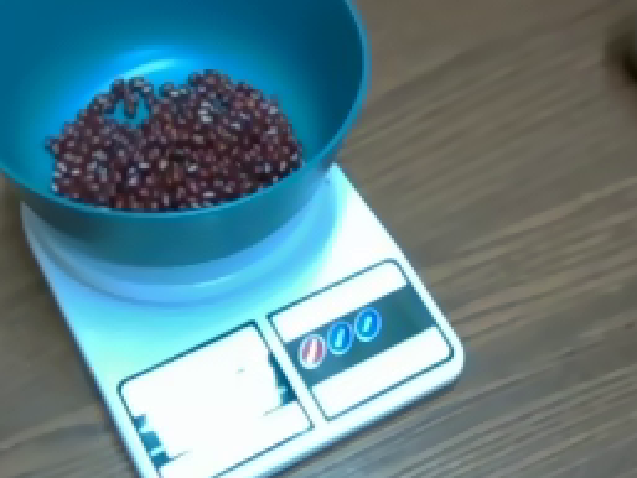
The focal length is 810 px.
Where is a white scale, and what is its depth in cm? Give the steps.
Pixel: (256, 350)
Opposite edges: (89, 371), (380, 226)
Span in pixels = √((380 − 89)² + (371 − 226)²) = 325 px
Actual span ≈ 15.1 cm
Distance from the camera = focal length × actual span / span in pixels = 810 × 15.1 / 325 = 37.6 cm
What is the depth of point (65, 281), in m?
0.368
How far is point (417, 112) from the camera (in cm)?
45.1
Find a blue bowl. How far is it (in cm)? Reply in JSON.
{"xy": [157, 1], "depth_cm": 38.9}
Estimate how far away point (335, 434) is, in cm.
34.4
